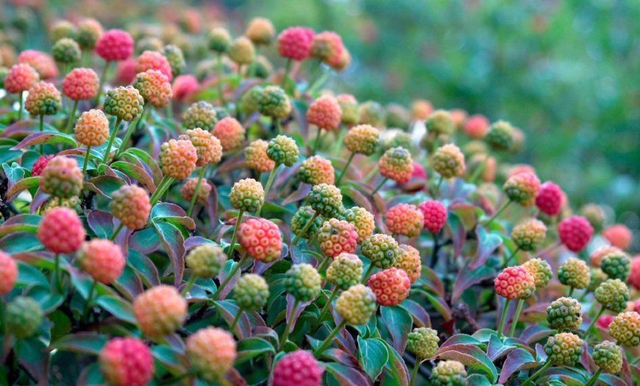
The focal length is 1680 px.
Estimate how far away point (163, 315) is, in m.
0.78
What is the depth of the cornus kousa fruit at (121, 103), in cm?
86.9
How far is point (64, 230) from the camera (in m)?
0.79
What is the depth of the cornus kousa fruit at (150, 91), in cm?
89.3
